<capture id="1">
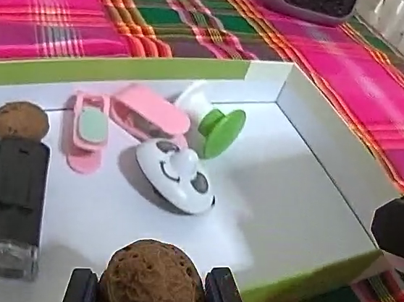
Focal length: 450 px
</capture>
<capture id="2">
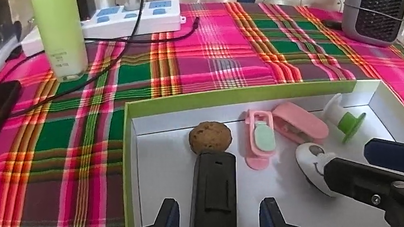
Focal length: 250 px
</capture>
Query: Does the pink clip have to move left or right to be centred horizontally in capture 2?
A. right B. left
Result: B
